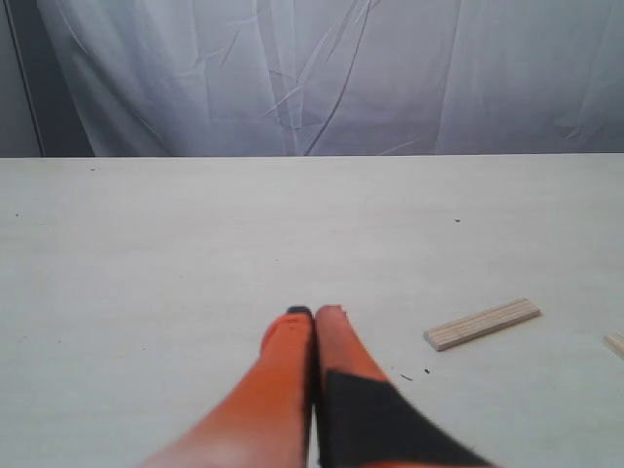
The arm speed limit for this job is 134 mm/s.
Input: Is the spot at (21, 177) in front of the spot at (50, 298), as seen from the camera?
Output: Nope.
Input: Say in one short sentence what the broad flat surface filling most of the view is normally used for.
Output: It is used for putting things on and working at.
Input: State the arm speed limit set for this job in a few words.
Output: 134 mm/s
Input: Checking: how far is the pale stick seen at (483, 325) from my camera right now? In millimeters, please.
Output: 398
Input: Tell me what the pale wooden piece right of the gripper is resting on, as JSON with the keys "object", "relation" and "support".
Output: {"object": "pale wooden piece", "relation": "on", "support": "white table"}
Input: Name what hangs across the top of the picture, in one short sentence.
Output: It is a wrinkled grey sheet or curtain.
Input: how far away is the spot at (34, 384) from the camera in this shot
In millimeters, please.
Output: 333
